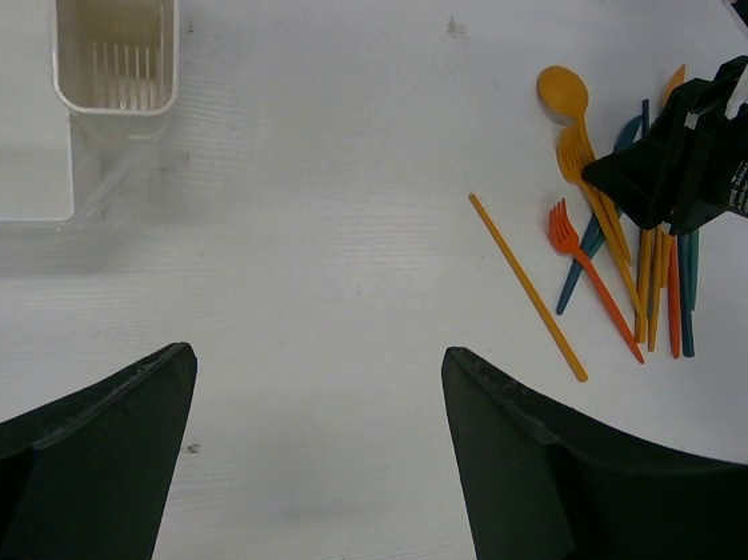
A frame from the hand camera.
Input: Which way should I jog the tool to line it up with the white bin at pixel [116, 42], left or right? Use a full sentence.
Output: The white bin at pixel [116, 42] lies to the gripper's left.
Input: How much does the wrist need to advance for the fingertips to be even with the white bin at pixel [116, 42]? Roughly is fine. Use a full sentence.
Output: The axial distance from the jaws to the white bin at pixel [116, 42] is 20 cm.
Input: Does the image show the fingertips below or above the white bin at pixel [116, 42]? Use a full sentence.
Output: In the image, the fingertips are below the white bin at pixel [116, 42].
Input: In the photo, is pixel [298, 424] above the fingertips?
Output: No.
